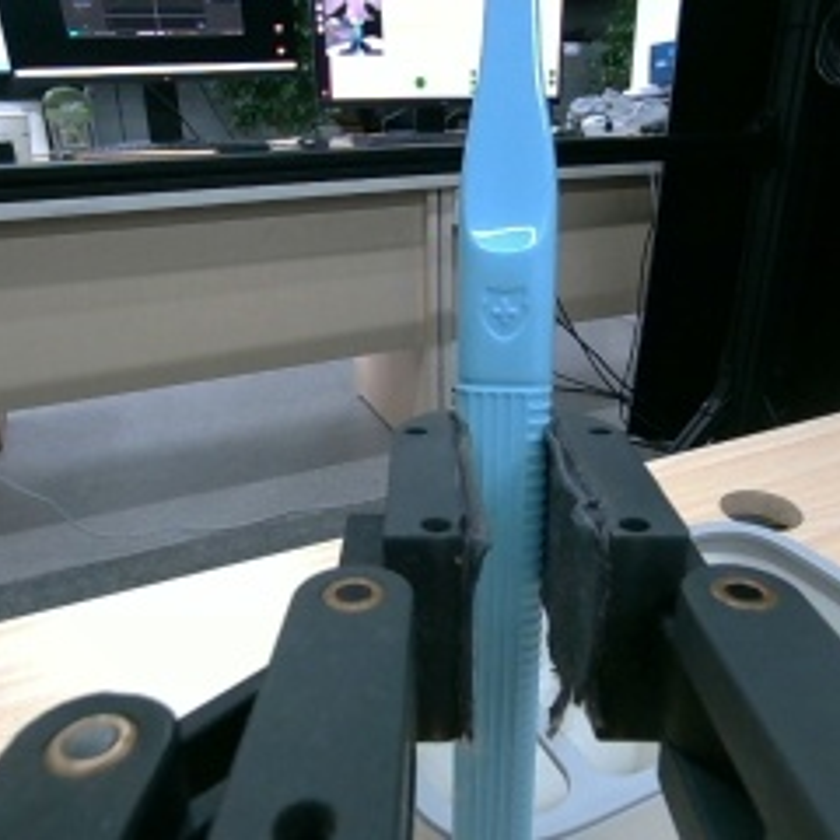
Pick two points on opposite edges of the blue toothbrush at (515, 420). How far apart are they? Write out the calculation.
Physical size: about 1.1 cm
Edges: (459, 419), (547, 421)
Apparent size = sqrt((547 - 459)^2 + (421 - 419)^2) = 88 px
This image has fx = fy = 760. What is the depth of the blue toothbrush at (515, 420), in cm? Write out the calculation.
Distance from the camera = focal length * physical size / apparent size = 760 * 1.1 / 88 = 9.5 cm
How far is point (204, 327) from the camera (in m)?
1.507
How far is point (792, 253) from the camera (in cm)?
134.9
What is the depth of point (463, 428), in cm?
9.7
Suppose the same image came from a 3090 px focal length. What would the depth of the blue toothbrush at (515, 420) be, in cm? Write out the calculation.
Distance from the camera = focal length * physical size / apparent size = 3090 * 1.1 / 88 = 38.6 cm
